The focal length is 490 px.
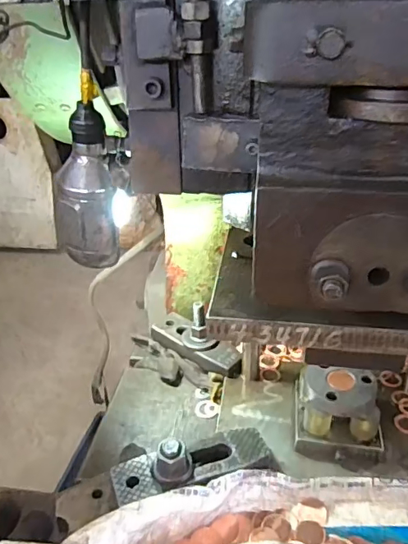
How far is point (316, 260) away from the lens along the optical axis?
404mm

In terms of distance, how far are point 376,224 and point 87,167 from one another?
32.0 cm

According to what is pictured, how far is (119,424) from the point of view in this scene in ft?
2.160

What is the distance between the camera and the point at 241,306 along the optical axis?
46.2cm

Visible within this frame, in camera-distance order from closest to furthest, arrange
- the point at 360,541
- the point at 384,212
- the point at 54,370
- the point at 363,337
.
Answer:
the point at 384,212
the point at 363,337
the point at 360,541
the point at 54,370

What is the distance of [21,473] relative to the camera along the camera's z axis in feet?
5.661

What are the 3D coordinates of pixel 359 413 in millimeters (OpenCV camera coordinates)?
(176, 160, 554)

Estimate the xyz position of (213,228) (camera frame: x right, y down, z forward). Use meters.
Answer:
(0.016, -0.069, 0.760)

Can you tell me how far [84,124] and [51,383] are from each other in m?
1.756

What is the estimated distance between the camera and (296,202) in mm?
380

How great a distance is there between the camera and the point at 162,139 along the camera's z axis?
19.14 inches

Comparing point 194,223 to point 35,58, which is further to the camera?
point 194,223

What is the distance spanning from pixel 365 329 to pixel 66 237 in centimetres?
35.5

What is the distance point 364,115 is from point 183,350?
0.462 meters

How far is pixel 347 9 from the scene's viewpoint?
31.0 cm

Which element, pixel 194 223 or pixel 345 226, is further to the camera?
pixel 194 223

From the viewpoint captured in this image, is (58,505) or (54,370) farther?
(54,370)

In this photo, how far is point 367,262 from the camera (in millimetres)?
397

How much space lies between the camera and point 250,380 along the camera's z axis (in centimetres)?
68.8

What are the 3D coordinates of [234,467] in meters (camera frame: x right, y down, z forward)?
(0.033, 0.209, 0.529)

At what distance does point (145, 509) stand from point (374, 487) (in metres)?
0.246

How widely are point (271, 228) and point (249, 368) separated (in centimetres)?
32.5

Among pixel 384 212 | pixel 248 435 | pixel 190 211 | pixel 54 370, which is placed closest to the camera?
pixel 384 212
